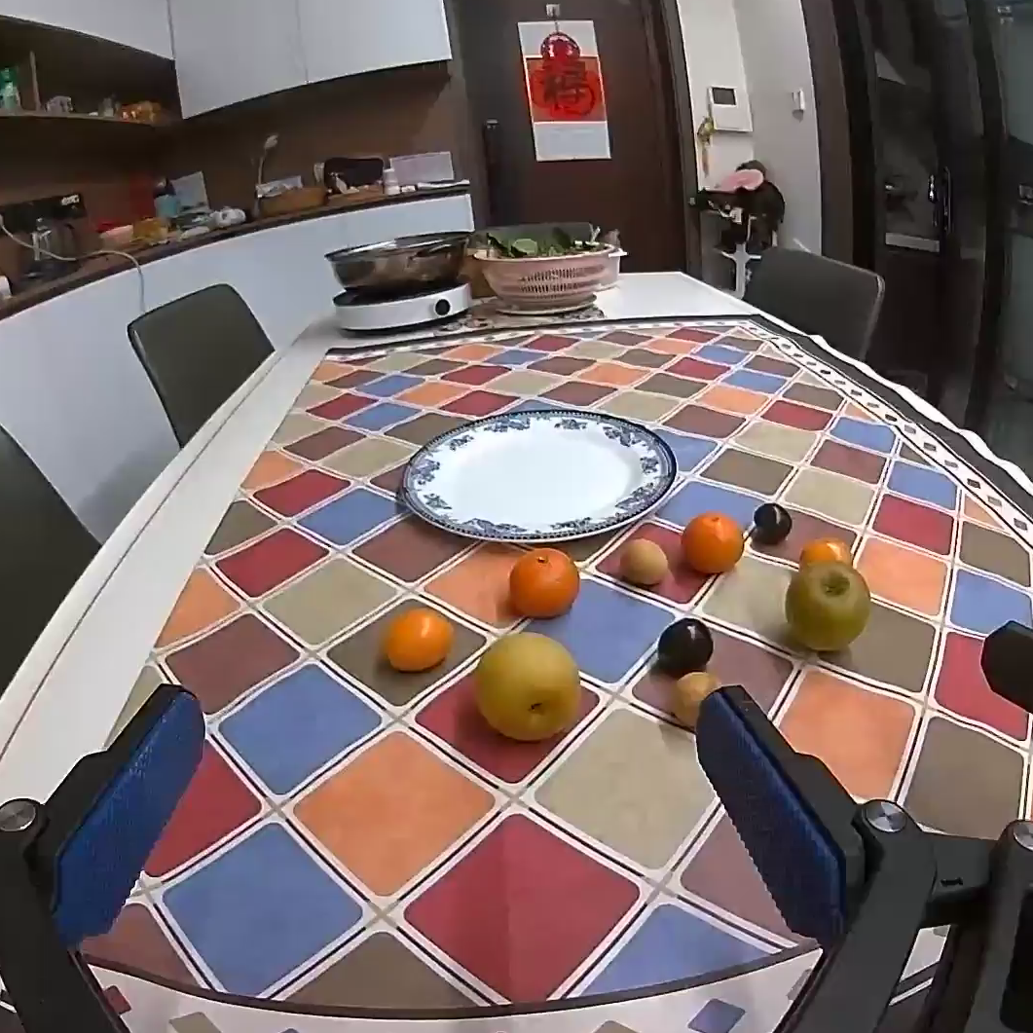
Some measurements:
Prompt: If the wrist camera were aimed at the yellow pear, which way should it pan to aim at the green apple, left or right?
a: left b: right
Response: b: right

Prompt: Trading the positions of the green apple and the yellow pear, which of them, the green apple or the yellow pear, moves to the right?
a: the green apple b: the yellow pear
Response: b: the yellow pear

